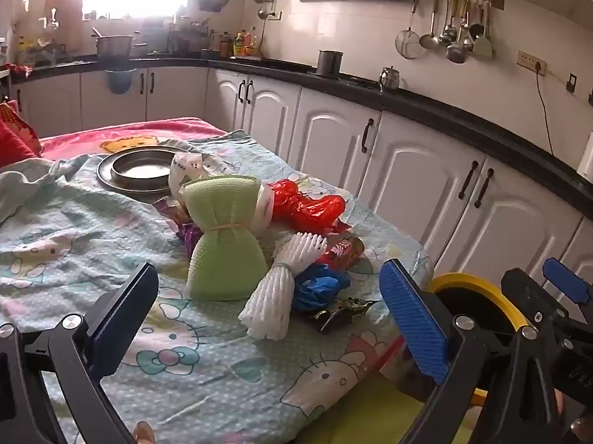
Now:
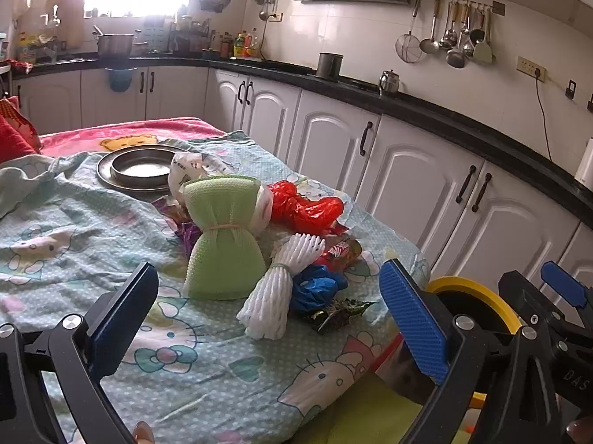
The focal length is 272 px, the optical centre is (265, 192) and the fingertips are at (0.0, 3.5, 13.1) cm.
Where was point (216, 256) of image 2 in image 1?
[217, 257]
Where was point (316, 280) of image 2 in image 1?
[318, 279]
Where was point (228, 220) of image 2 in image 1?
[229, 220]
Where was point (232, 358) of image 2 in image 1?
[235, 359]
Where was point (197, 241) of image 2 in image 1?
[198, 242]
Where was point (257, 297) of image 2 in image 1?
[259, 297]
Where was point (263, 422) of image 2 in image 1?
[266, 423]
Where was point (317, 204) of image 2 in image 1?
[319, 203]
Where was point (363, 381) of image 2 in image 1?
[366, 380]
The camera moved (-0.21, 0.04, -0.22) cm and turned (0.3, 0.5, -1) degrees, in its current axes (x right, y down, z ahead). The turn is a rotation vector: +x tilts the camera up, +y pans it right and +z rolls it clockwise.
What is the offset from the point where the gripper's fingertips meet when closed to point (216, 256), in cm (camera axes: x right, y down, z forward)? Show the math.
In image 1: (217, 257)
Lens distortion: small
Corrected for the turn = (217, 257) rotated by (-0.3, -0.5, 1) degrees = (213, 258)
Parallax in x = 213 - 216 = -3 px, too small to triangulate
Depth ≈ 26.1 cm
Right of the camera ≈ -4.8 cm
Down from the camera ≈ 6.4 cm
Offset = (right, down, depth) - fingertips = (-4.8, 6.4, 26.1) - (0.0, 3.5, 13.1) = (-4.8, 2.9, 13.0) cm
Between the fingers? no
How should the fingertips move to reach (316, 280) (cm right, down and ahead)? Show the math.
In image 1: (318, 279)
Lens distortion: small
Corrected for the turn = (318, 279) rotated by (-0.3, -0.5, 1) degrees = (314, 281)
Parallax in x = 314 - 316 = -2 px, too small to triangulate
Depth ≈ 25.7 cm
Right of the camera ≈ 5.1 cm
Down from the camera ≈ 8.7 cm
Offset = (right, down, depth) - fingertips = (5.1, 8.7, 25.7) - (0.0, 3.5, 13.1) = (5.1, 5.2, 12.6) cm
Between the fingers? no
